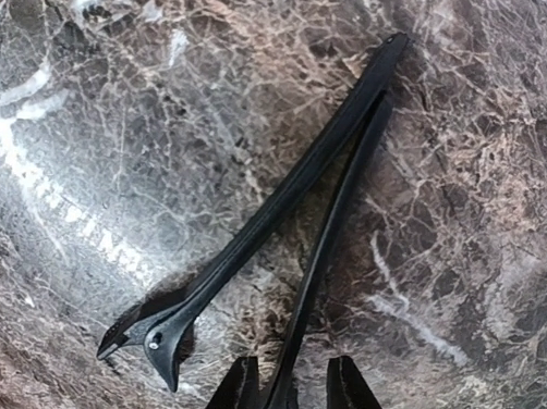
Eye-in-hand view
Input: Find the distance between the surface at <499, 47> and the camera.
Output: 7.9 centimeters
Input: Find the distance between the surface at <524, 107> and the camera.
Output: 8.3 centimeters
Input: Find the distance between the surface at <362, 166> and the camera.
Output: 8.9 centimeters
Input: Find the distance between the surface at <264, 271> and the camera.
Output: 9.8 centimeters
Input: Find the distance between the surface at <171, 50> and the camera.
Output: 8.3 centimeters
Input: Find the distance between the surface at <97, 325> and the camera.
Output: 10.7 centimeters
Input: What's the as-the-crow-flies distance from the surface at <524, 107> to the surface at <499, 47>?
Output: 1.8 centimeters
Input: Guess how far the surface at <277, 404> is from the lens.
Output: 10.5 centimeters
